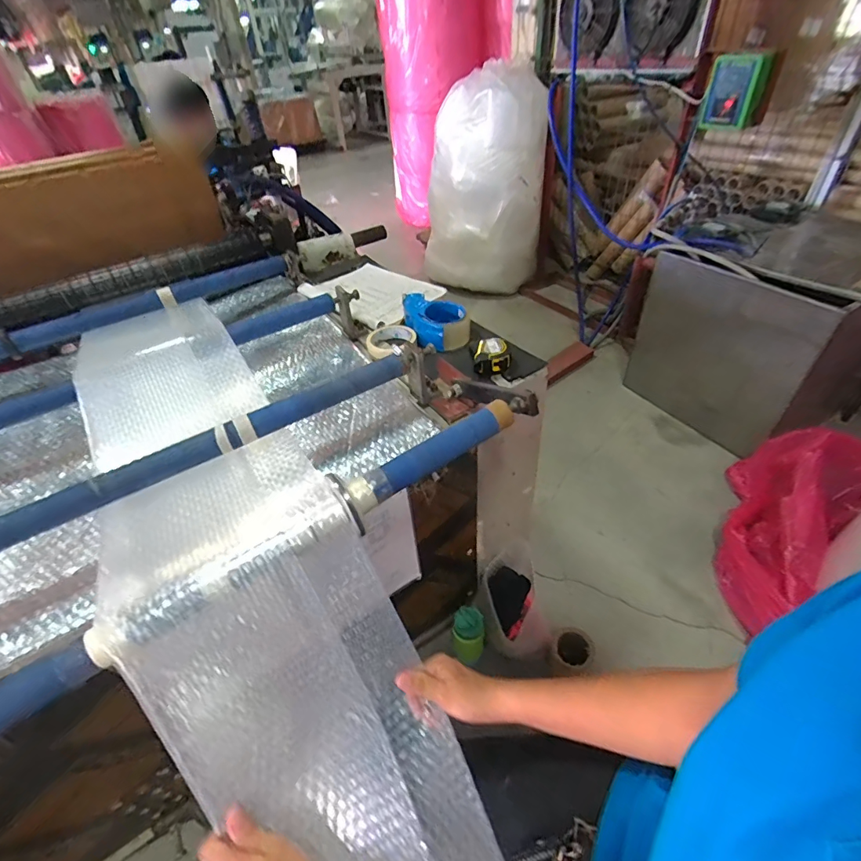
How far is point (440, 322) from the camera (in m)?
0.829
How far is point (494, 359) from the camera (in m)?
0.750
